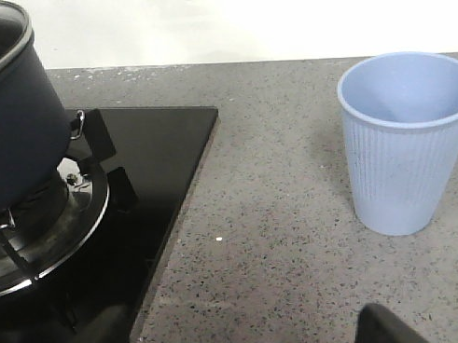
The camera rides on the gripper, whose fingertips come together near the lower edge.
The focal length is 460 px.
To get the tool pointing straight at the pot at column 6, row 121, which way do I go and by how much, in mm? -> left 146, then up 25
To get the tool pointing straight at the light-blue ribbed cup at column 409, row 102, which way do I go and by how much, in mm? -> right 105, then up 34
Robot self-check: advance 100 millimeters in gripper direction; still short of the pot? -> Yes.
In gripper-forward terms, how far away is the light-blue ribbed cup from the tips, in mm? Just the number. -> 200
